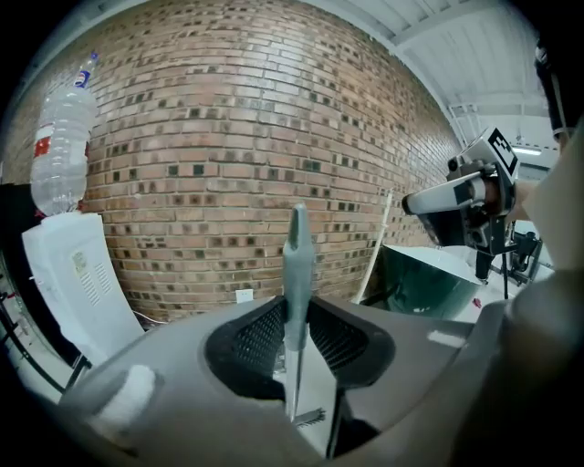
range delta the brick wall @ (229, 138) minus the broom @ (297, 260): 37.1 cm.
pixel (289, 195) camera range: 61.2 cm.
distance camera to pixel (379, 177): 77.1 cm.
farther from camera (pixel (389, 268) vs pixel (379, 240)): Pixel (389, 268).
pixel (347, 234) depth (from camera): 79.0 cm.
